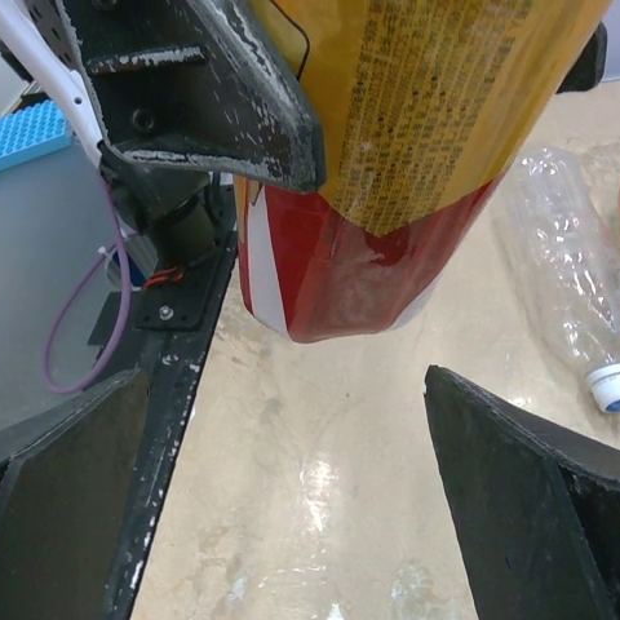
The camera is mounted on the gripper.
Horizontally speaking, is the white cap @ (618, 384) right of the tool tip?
yes
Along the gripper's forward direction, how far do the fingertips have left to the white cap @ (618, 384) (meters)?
0.090
